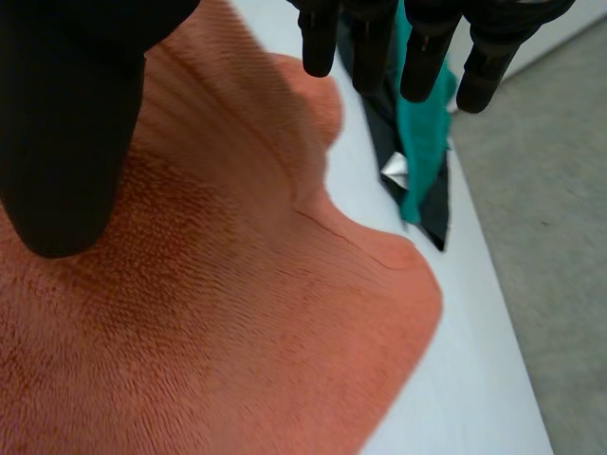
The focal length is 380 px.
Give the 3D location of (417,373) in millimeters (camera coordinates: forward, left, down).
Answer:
(325, -103, 130)

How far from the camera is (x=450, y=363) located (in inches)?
14.85

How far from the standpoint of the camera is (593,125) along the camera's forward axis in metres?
0.63

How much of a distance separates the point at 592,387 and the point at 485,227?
30.2cm

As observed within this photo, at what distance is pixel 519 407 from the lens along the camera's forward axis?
467mm

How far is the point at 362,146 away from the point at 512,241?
37.9cm

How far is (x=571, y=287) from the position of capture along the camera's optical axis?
0.56m

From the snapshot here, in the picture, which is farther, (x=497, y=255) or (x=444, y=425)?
(x=497, y=255)

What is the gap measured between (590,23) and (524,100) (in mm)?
168

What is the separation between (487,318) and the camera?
516 millimetres

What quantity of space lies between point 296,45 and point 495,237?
0.49 meters

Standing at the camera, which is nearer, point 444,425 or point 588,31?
point 444,425

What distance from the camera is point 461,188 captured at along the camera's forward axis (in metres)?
0.73

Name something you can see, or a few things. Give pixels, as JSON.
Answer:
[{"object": "orange towel", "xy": [219, 332]}]

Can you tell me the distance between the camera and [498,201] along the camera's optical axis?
704mm

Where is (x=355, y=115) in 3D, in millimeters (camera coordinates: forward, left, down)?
(475, -70, -139)

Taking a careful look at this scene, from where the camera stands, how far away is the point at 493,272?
0.64 m

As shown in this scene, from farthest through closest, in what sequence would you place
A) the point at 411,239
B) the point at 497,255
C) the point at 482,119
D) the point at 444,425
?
the point at 482,119
the point at 497,255
the point at 411,239
the point at 444,425
